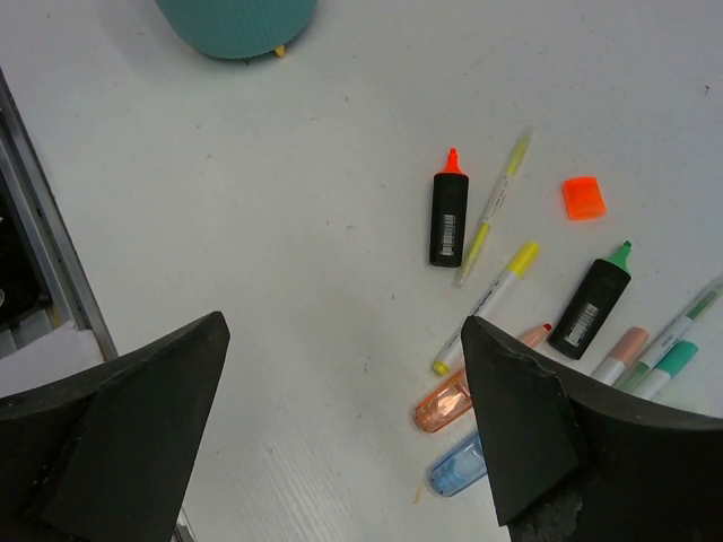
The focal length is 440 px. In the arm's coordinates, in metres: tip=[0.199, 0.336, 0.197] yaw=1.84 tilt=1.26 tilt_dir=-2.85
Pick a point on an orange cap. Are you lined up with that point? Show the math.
Orange cap: pixel (583, 198)
Where the gripper would land if lowered straight down: (368, 390)
Offset right in the image: about 0.166 m
Offset up in the image: about 0.142 m
Image right, in the arm's axes = (cos(yaw), sin(yaw)) = (cos(1.84), sin(1.84)) = (-0.266, 0.964)
Image up, in the arm's axes = (-sin(yaw), cos(yaw)) = (-0.964, -0.266)
Move = offset right * image right + offset up * image up = 0.166 * (-0.266, 0.964) + 0.142 * (-0.964, -0.266) = (-0.181, 0.122) m
Target = tip + move = (0.199, 0.336) + (-0.181, 0.122) = (0.018, 0.458) m
Length of the move = sqrt((-0.181)^2 + 0.122^2) = 0.218 m
Lined up (within 0.02 m)? 0.218 >= 0.02, so no
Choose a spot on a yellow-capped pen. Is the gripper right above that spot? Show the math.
Yellow-capped pen: pixel (517, 153)
Where the gripper would land if lowered straight down: (368, 390)
Offset right in the image: about 0.123 m
Offset up in the image: about 0.189 m
Image right, in the arm's axes = (cos(yaw), sin(yaw)) = (cos(1.84), sin(1.84)) = (-0.266, 0.964)
Image up, in the arm's axes = (-sin(yaw), cos(yaw)) = (-0.964, -0.266)
Move = offset right * image right + offset up * image up = 0.123 * (-0.266, 0.964) + 0.189 * (-0.964, -0.266) = (-0.215, 0.068) m
Target = tip + move = (0.199, 0.336) + (-0.215, 0.068) = (-0.016, 0.404) m
Length of the move = sqrt((-0.215)^2 + 0.068^2) = 0.225 m
Lined up (within 0.02 m)? 0.225 >= 0.02, so no
